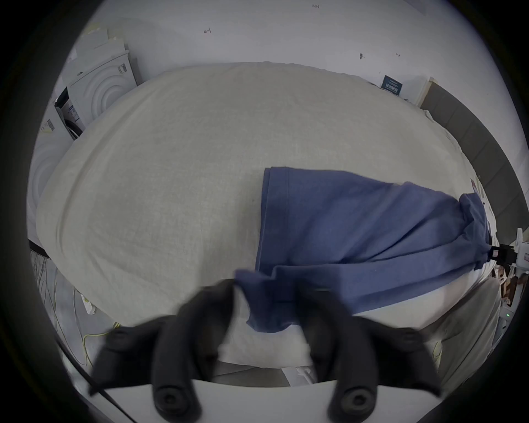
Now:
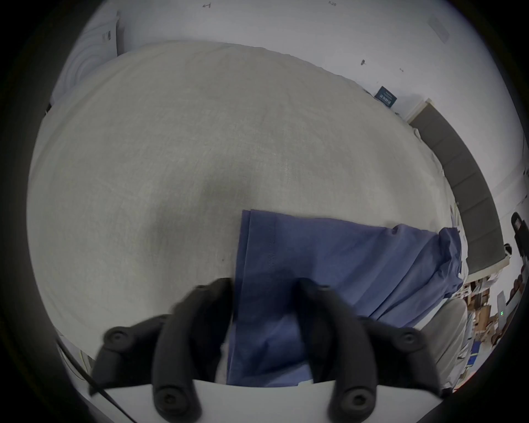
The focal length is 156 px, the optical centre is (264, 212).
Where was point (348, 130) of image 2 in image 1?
[350, 115]
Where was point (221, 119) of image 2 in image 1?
[245, 119]
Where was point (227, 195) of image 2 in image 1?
[254, 162]
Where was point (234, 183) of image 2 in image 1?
[259, 155]
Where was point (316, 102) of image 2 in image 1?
[320, 98]
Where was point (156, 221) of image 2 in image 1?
[204, 181]
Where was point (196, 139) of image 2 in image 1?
[228, 133]
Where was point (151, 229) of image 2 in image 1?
[200, 186]
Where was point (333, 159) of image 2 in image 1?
[336, 136]
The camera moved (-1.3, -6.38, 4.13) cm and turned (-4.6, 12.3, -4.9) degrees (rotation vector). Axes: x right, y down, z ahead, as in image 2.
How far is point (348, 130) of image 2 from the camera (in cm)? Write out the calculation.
Same point in image 1: (350, 115)
Lens distortion: too large to triangulate
Depth ~ 25.1 cm
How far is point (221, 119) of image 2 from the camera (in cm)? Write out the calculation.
Same point in image 1: (245, 119)
Lens distortion: too large to triangulate
Depth ~ 16.9 cm
